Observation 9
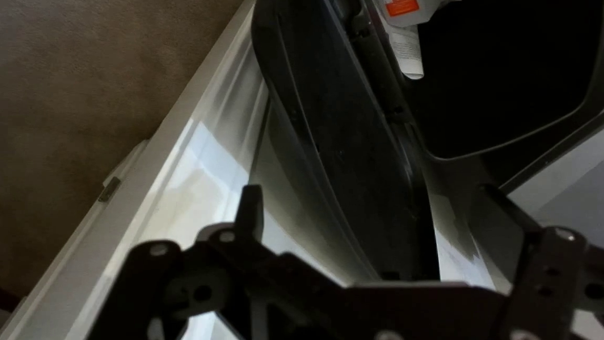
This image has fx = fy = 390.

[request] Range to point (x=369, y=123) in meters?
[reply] 0.530 m
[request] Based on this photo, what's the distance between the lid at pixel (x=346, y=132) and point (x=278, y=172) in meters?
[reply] 0.129 m
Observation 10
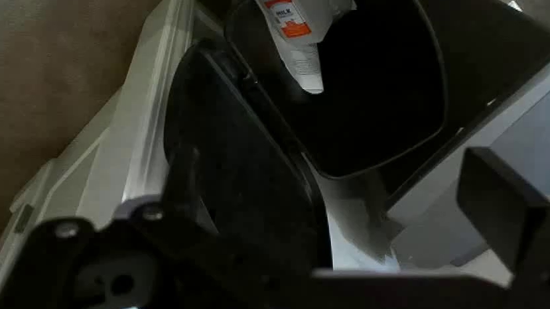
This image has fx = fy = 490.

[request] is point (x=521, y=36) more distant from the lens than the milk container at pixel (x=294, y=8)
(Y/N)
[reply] N
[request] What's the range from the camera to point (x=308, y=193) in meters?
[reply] 0.887 m
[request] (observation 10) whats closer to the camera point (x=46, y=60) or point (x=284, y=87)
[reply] point (x=284, y=87)
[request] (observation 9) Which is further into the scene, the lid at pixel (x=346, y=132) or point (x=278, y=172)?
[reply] the lid at pixel (x=346, y=132)
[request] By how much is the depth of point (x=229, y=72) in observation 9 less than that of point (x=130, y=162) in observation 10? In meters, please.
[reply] 0.213 m
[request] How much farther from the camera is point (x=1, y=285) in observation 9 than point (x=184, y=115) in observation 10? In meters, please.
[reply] 1.164 m
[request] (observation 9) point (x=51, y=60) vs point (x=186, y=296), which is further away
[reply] point (x=51, y=60)
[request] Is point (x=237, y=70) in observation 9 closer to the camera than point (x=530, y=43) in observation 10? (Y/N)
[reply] Y
